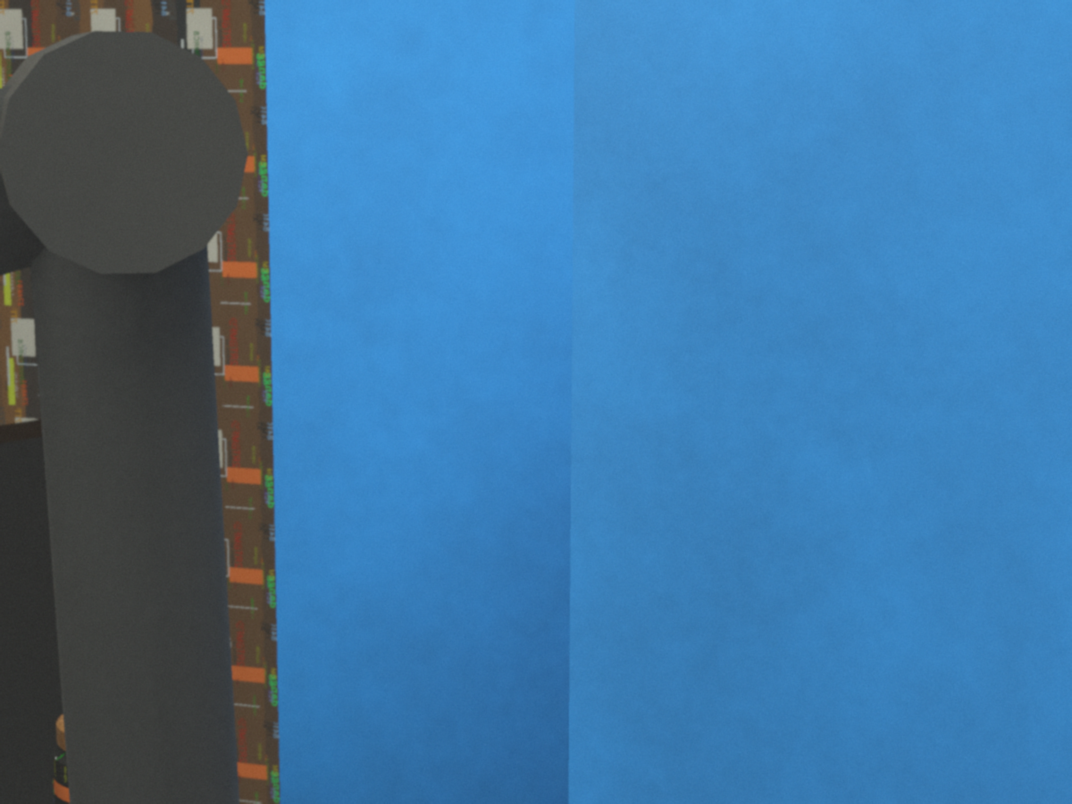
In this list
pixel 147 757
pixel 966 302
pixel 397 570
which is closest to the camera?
pixel 147 757

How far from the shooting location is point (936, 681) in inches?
25.71

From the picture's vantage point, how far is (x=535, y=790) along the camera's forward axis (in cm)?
113.2

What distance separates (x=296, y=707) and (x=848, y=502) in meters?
0.58

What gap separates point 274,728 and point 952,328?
3095 millimetres

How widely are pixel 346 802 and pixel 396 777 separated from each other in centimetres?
3.7

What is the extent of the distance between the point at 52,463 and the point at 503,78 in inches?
23.67

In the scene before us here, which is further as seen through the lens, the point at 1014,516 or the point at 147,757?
the point at 1014,516

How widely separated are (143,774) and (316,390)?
0.62 m

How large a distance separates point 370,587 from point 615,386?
18.49 inches

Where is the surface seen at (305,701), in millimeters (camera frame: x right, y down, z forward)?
(-140, 182, 1160)

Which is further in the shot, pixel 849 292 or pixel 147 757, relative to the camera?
pixel 849 292

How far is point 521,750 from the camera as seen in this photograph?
3.707 ft

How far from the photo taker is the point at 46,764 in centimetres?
294.9

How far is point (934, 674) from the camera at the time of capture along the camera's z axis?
2.143ft

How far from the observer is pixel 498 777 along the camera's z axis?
3.729 ft

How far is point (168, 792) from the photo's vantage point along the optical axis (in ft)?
1.70

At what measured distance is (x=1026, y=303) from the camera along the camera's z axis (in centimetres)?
61.9

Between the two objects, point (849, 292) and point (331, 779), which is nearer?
point (849, 292)

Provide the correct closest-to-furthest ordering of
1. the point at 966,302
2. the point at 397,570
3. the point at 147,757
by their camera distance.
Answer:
the point at 147,757 < the point at 966,302 < the point at 397,570

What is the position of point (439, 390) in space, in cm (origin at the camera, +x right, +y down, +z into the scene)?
(-5.6, -0.6, 110.6)

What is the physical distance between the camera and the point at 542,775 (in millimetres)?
1129

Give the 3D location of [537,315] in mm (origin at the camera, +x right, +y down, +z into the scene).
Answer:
(1, -49, 1084)
